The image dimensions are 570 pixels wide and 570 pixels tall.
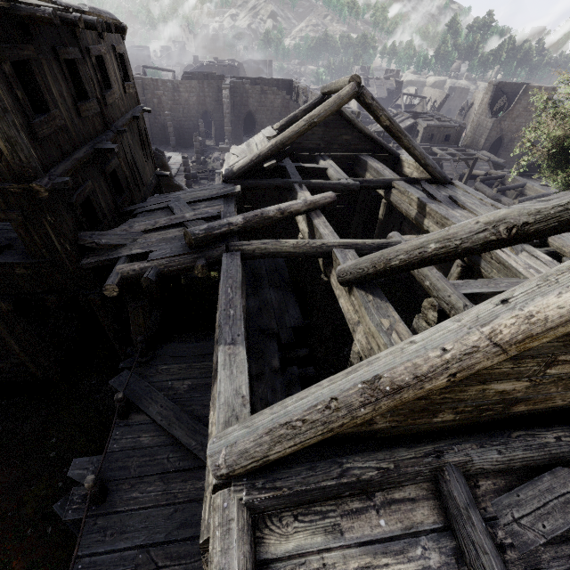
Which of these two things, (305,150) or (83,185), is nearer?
(83,185)

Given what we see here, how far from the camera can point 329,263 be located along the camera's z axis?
6816 mm

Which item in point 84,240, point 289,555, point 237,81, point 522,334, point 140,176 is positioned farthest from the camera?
point 237,81

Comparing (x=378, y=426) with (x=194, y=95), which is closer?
(x=378, y=426)

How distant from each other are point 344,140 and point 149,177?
9568 mm

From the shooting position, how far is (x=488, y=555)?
2.50m

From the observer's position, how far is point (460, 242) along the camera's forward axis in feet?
12.0

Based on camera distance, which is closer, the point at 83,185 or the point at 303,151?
the point at 83,185

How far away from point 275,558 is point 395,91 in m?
83.7

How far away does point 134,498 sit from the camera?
5.13 metres

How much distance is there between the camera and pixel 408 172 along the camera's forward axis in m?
14.1

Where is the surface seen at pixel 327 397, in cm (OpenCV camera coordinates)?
(36, 97, 245)

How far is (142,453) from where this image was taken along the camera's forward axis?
571 cm

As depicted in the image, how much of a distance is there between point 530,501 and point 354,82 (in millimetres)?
10503

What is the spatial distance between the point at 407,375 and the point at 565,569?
8.02ft

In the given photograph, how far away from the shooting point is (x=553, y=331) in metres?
2.03

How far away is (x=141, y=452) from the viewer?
573 centimetres

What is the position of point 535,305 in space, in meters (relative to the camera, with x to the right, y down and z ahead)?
(1.81, 0.14, 2.05)

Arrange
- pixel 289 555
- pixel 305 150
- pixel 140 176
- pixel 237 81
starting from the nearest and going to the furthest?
pixel 289 555 < pixel 140 176 < pixel 305 150 < pixel 237 81

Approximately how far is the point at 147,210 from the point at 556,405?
9.64 m

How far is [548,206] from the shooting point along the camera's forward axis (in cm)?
295

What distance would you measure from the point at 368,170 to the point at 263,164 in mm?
5830

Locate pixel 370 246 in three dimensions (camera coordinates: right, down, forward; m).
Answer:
(2.02, -0.92, 6.78)
